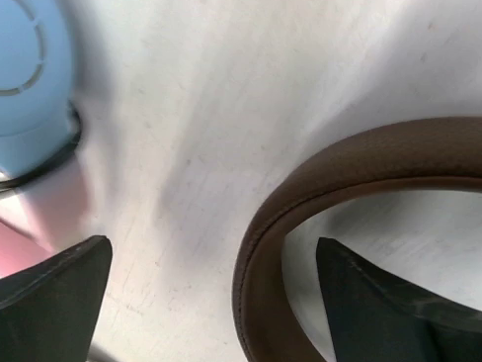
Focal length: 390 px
Prompt: Determine how far the end effector tips are from the dark brown stitched headband.
A) 415 millimetres B) 874 millimetres C) 94 millimetres D) 197 millimetres
Response: C)

